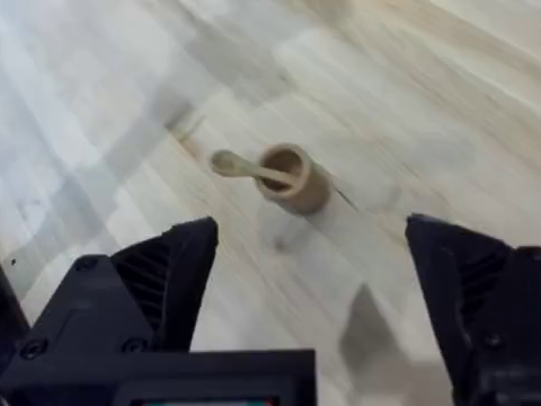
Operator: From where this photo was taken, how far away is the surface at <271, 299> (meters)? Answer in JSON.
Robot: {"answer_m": 0.423}
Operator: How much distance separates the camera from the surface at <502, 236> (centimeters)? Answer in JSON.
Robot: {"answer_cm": 34.9}
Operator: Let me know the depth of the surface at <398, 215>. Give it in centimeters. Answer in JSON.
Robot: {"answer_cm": 39.3}
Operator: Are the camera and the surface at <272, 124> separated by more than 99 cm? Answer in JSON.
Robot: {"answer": false}
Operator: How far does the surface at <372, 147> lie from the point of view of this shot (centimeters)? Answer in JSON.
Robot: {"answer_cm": 42.5}
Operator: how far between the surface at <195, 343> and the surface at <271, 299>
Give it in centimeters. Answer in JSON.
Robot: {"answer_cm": 9.5}
